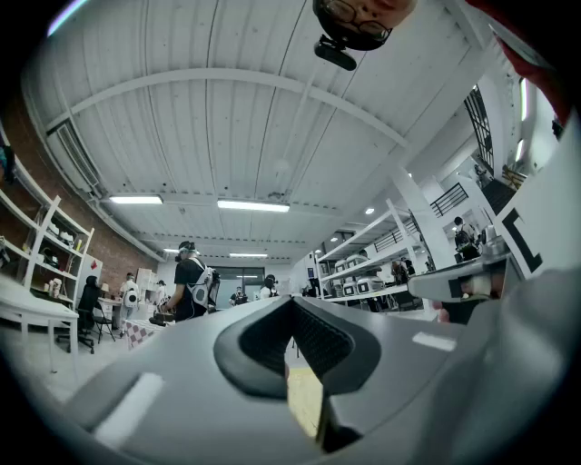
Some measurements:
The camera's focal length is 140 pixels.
Distance of the surface at (x=350, y=190) from the lens, in metres?
2.64 m.
What depth does the camera see the surface at (x=379, y=233) at, in metres?
2.03 m.
Check whether the surface at (x=326, y=135) lies at a greater depth than the surface at (x=258, y=209).
No.
What's the depth of the surface at (x=300, y=172) in this frame, in metres?
2.17 m.
Tell me which of the surface at (x=338, y=169) and the surface at (x=391, y=135) sits nearer to the lens.
The surface at (x=391, y=135).
Please compute the straight-line distance between the surface at (x=258, y=209) and the surface at (x=338, y=169). In metres, please.
1.55 m.
Between the surface at (x=326, y=135) and the surface at (x=300, y=172), what's the distance, in metres?
0.71 m.
What is the true 3D distance from the surface at (x=350, y=190) to the surface at (x=379, y=233), in metres?
1.11 m.
